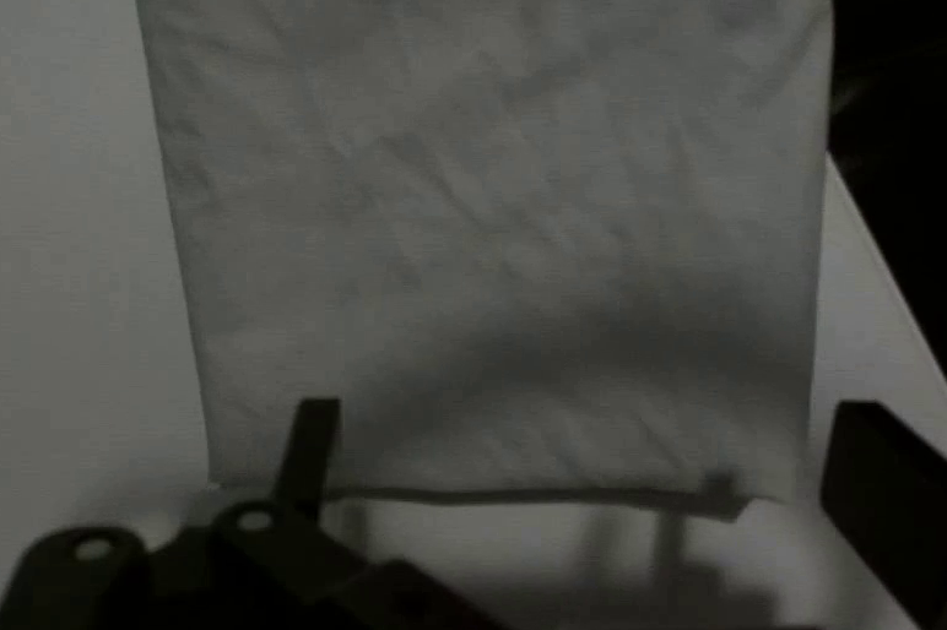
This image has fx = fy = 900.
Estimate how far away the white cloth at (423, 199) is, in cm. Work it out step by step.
Actual size ≈ 17.6 cm
Edges: (169, 199), (820, 199)
Apparent size = 820 − 169 = 651 px
Distance from the camera = focal length × actual size / apparent size = 900 × 17.6 / 651 = 24.3 cm
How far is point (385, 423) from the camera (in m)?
0.273
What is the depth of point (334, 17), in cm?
23.6
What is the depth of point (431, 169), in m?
0.242
